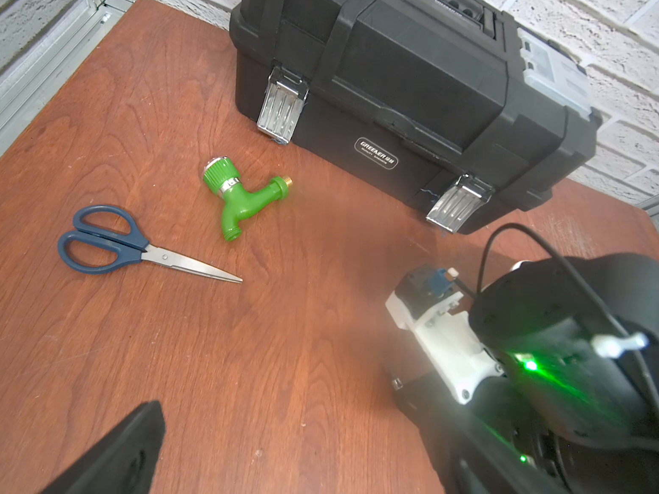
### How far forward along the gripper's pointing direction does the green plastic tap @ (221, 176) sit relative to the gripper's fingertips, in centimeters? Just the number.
24.9

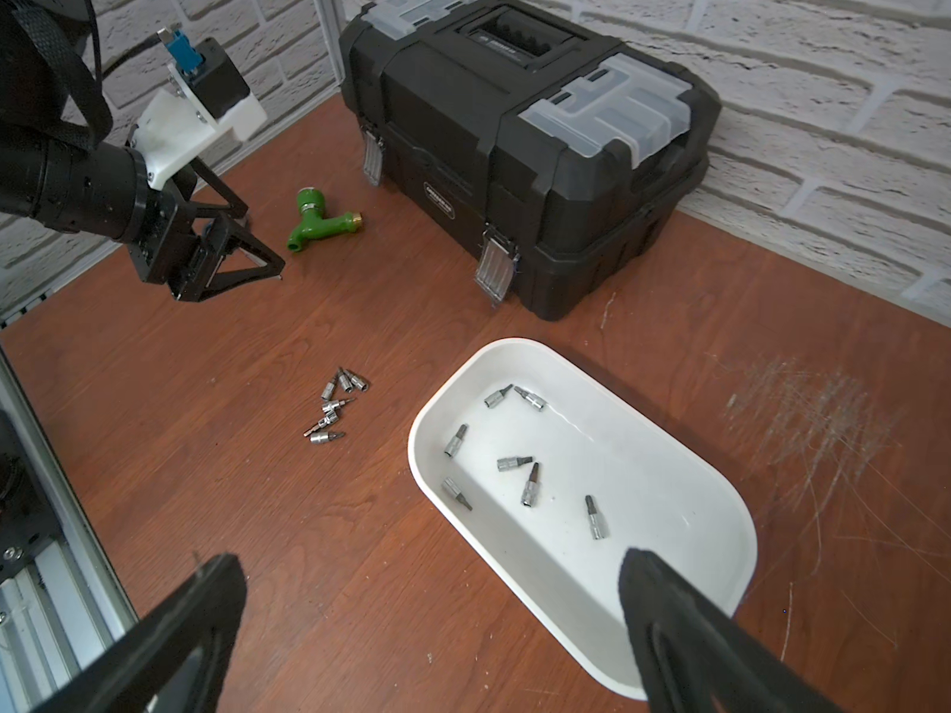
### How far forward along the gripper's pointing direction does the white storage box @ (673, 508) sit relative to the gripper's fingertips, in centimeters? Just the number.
19.2

